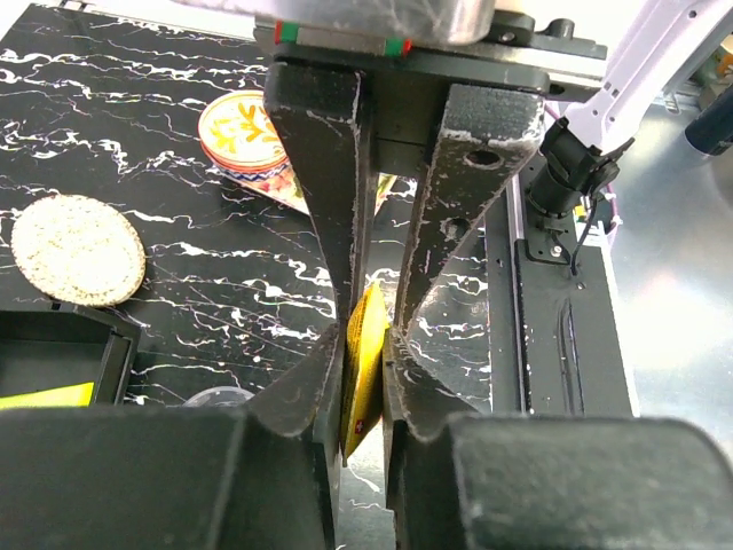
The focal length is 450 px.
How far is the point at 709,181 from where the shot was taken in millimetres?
693

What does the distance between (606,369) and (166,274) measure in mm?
518

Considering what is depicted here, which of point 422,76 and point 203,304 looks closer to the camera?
point 422,76

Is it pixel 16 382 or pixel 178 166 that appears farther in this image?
pixel 178 166

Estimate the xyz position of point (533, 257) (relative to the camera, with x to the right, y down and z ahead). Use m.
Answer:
(0.211, -0.028, 0.571)

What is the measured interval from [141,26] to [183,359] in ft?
1.786

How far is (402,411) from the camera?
8.1 centimetres

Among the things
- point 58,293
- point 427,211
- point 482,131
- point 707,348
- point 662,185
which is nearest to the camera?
point 482,131

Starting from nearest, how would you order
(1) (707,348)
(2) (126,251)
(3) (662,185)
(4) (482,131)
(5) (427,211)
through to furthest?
(4) (482,131) → (5) (427,211) → (2) (126,251) → (1) (707,348) → (3) (662,185)

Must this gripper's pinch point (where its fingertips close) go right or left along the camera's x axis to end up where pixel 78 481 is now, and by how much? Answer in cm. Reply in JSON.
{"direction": "left", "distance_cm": 1.8}

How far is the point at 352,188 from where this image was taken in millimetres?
123

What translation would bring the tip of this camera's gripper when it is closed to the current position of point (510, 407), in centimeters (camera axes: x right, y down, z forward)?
(15.8, 12.1, 33.9)

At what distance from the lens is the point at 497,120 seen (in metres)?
0.094

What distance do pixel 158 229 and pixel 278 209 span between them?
0.144m

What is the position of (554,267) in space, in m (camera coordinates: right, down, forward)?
(0.241, -0.015, 0.574)

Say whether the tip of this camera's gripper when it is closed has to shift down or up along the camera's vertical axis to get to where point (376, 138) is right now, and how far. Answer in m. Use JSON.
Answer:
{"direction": "up", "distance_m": 0.064}

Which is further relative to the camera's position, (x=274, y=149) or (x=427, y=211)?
(x=274, y=149)

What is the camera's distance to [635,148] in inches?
27.78

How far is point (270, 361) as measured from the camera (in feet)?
1.554

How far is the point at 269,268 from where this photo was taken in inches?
20.57

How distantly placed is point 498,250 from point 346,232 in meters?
0.480

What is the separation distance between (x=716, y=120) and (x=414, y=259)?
0.808 meters

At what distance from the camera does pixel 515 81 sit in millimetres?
93

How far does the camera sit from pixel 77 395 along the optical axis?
391 millimetres

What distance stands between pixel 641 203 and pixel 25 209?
2.676 ft

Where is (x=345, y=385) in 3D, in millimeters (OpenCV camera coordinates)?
(-6, 30, 125)

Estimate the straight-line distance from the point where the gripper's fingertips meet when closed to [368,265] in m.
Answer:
0.395
